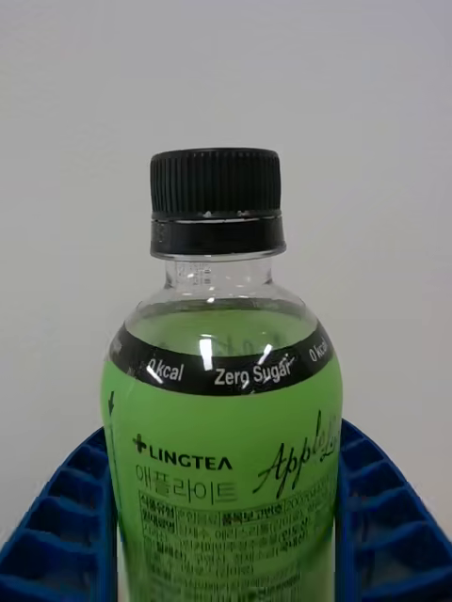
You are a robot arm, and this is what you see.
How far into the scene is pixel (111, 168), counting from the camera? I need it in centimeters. 21.7
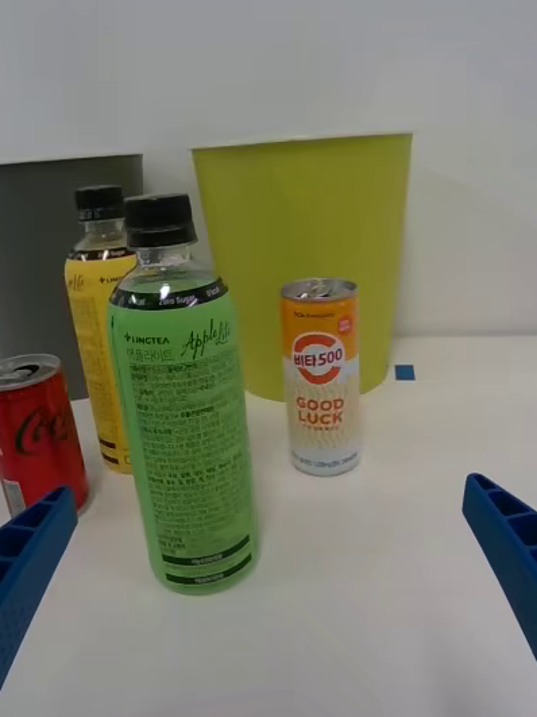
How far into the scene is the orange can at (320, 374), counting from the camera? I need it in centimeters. 34.9
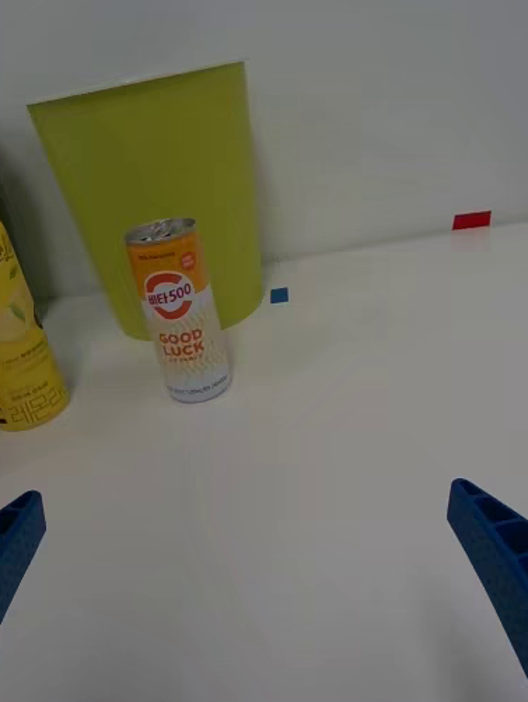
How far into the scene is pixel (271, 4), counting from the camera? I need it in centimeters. 53.6
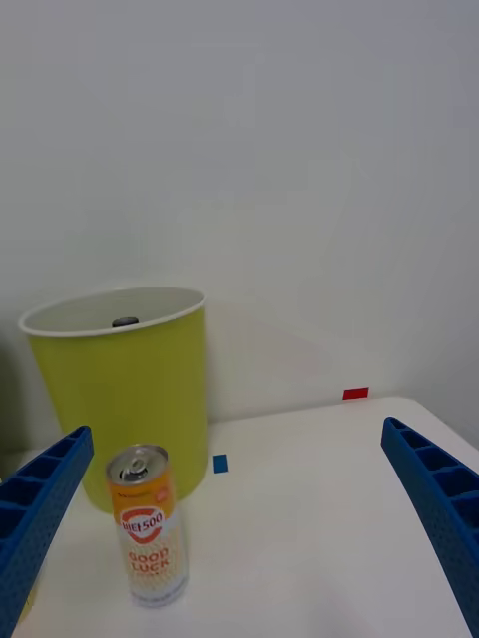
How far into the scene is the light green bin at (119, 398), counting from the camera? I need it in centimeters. 38.6
